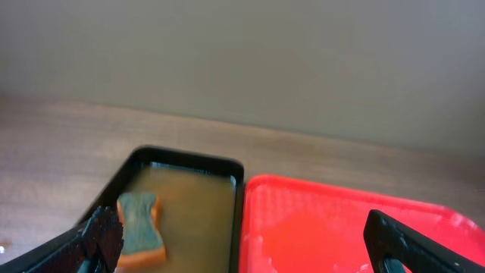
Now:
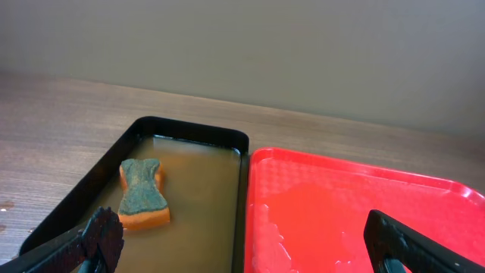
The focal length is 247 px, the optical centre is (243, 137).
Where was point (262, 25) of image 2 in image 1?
[258, 51]
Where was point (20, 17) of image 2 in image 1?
[22, 44]
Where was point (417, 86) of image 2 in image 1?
[410, 108]
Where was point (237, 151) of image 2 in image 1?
[233, 180]
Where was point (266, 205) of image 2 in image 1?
[260, 238]
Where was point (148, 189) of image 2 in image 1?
[144, 227]
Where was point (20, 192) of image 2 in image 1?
[18, 230]
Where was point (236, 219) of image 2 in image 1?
[230, 254]
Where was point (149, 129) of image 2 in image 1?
[146, 158]
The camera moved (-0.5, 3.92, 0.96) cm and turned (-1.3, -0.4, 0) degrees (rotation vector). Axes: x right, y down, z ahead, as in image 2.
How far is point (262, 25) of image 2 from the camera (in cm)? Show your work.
In image 1: (258, 51)
Lens distortion: small
With the camera's turn undone = (258, 51) rotated by (1.3, 0.4, 0) degrees = (260, 45)
Disparity in y = 45 - 25 = 20 px
Pixels from centre = 45 - 137 = -92 px
Depth = (focal length * move down - pixels from centre * move ahead) / disparity = (247 * 3.92 - (-92) * 0.96) / 20 = (968.24 - (-88.32)) / 20 = 1056.56 / 20 = 52.8 cm
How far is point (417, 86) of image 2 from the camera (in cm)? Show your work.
In image 1: (410, 108)
Lens distortion: small
With the camera's turn undone = (410, 108) rotated by (1.3, 0.4, 0) degrees = (413, 102)
Disparity in y = 102 - 86 = 16 px
Pixels from centre = 102 - 137 = -35 px
Depth = (focal length * move down - pixels from centre * move ahead) / disparity = (247 * 3.92 - (-35) * 0.96) / 16 = (968.24 - (-33.6)) / 16 = 1001.84 / 16 = 62.6 cm
